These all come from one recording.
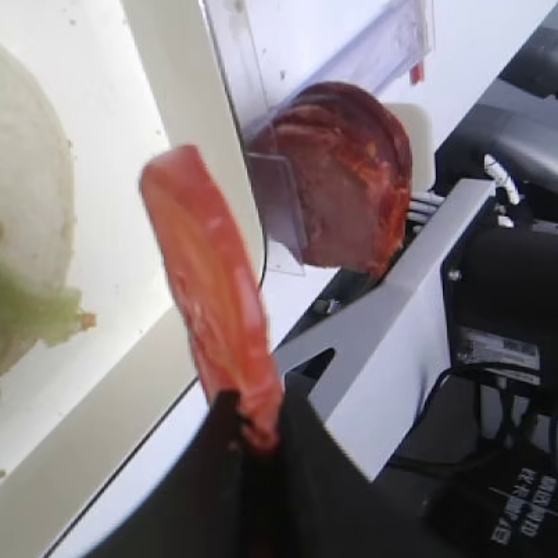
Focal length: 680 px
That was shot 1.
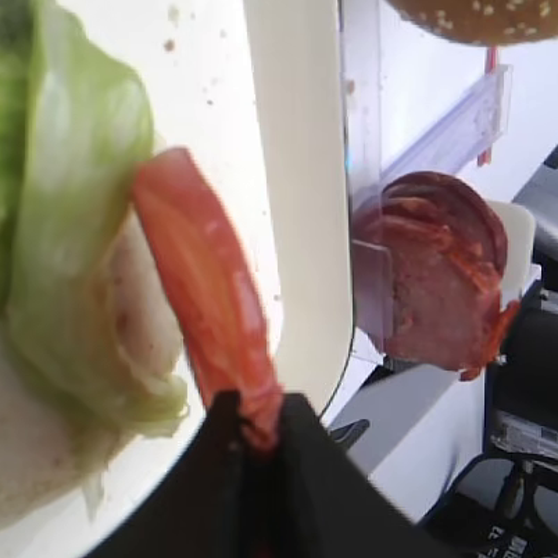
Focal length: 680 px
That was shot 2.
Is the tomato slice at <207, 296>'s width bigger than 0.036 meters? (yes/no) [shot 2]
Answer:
No.
